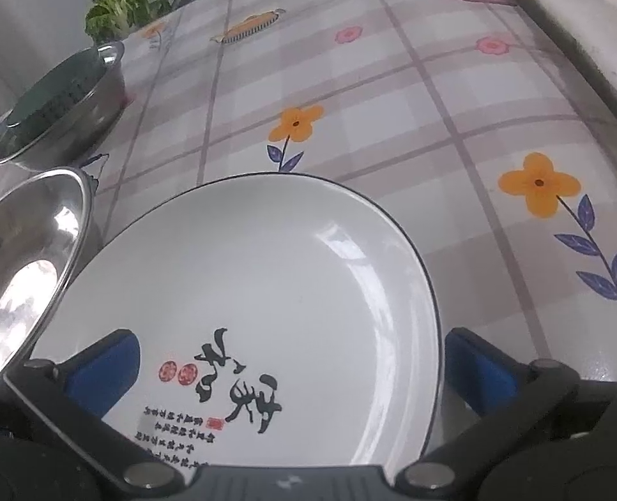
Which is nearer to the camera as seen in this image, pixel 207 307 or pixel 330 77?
pixel 207 307

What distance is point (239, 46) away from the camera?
0.39 metres

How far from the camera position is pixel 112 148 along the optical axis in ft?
1.20

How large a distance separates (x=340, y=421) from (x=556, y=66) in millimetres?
234

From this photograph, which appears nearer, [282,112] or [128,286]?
[128,286]

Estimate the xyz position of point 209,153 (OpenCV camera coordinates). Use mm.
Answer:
(-63, -62, 296)

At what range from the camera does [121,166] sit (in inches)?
13.25

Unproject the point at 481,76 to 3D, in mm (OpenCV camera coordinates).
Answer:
(96, -95, 239)

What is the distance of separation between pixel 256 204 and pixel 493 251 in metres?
0.09

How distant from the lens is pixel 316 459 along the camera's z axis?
133 millimetres

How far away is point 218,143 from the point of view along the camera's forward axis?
0.30 metres

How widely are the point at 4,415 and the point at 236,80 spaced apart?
1.038ft

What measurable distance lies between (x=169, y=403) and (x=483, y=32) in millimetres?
276

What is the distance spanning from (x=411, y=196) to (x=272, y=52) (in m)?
0.21

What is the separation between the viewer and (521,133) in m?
0.20

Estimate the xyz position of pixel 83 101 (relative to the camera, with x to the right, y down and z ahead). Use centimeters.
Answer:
(-18.1, -11.9, 34.1)

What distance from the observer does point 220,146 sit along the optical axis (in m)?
0.29

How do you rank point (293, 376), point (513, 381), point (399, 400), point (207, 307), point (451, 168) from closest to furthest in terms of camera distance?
point (513, 381) < point (399, 400) < point (293, 376) < point (207, 307) < point (451, 168)

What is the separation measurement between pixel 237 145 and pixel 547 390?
0.24 meters

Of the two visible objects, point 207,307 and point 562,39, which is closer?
point 207,307

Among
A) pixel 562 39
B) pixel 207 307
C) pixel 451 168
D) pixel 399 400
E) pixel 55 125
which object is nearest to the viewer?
pixel 399 400

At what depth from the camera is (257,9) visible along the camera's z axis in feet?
1.42

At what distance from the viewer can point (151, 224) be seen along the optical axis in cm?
19.9
